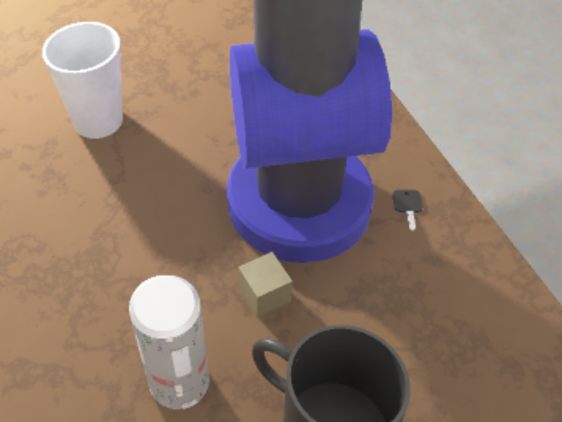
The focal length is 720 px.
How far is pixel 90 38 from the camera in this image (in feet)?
2.542

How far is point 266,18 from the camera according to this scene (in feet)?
1.802

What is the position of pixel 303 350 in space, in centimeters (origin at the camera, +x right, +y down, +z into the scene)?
(1.5, 10.4, 56.8)

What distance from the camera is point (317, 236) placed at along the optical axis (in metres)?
0.695

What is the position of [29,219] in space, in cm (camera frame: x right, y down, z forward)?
(-26.6, 1.1, 73.8)

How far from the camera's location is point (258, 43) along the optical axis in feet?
1.888

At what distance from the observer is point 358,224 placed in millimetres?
708

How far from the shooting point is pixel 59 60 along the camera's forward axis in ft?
2.521

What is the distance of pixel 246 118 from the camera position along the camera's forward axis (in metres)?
0.582

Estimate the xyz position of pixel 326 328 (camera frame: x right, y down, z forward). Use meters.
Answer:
(0.032, 0.087, 0.566)

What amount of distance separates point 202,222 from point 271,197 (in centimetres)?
8.8

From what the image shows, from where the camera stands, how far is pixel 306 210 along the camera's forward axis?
0.698 meters

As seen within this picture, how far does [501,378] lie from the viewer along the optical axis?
2.159ft
